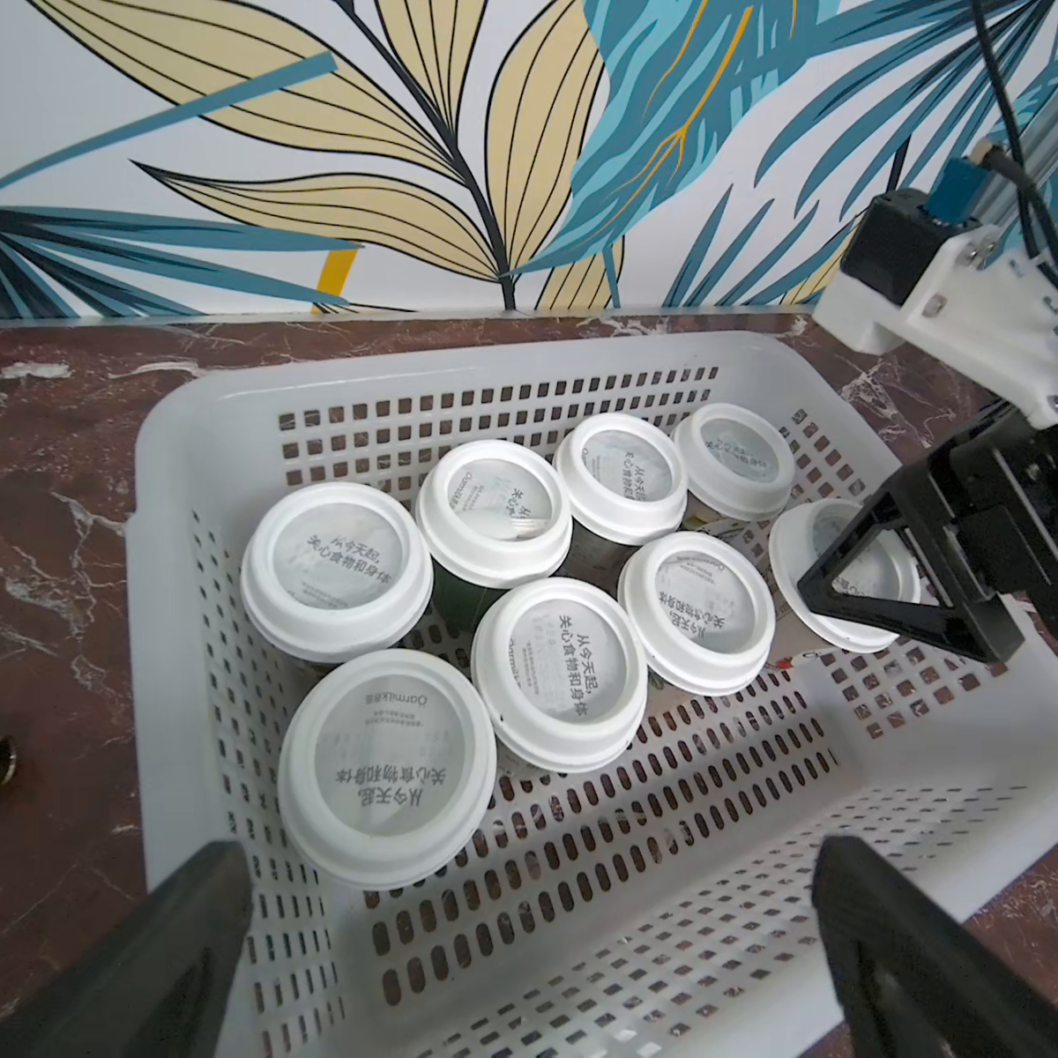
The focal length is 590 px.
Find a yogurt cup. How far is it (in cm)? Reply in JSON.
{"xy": [387, 758], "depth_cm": 20.2}
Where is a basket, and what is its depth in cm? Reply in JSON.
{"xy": [616, 920], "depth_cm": 25.4}
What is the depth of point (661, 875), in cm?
27.1
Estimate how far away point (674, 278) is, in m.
0.574
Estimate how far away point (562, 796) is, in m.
0.279
